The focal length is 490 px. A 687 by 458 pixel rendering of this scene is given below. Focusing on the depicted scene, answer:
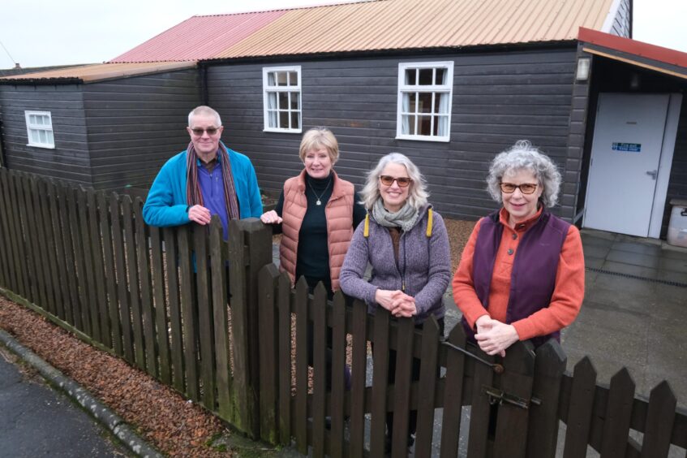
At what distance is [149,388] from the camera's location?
11.9 feet

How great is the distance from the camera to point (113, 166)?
1193 centimetres

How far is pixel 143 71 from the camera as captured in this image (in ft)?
39.6

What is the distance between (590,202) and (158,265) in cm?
858

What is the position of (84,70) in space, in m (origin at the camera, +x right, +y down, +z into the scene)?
(-7.09, -4.35, 13.35)

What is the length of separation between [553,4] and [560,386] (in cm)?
1015

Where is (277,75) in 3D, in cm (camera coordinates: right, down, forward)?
(-162, -378, 1204)

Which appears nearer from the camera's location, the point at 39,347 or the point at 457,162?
the point at 39,347

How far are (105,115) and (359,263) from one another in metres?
11.1

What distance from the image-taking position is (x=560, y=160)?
348 inches

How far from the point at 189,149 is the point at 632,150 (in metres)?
8.46

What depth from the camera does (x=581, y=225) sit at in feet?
31.5

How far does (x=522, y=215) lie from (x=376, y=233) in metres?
0.73

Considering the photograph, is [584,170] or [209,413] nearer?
[209,413]

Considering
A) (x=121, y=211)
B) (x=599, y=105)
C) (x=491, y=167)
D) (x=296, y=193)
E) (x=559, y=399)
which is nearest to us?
(x=559, y=399)

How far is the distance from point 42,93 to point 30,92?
0.66m

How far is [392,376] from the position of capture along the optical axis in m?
2.70

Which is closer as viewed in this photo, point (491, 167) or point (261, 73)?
point (491, 167)

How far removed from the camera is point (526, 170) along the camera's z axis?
2.07 metres

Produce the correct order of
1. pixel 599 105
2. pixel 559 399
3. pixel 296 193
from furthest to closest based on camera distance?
pixel 599 105, pixel 296 193, pixel 559 399

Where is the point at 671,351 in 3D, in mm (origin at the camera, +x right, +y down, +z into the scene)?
(2953, 1097, 4379)

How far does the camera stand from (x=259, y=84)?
12.2 m

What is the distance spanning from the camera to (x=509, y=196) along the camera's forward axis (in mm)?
2115
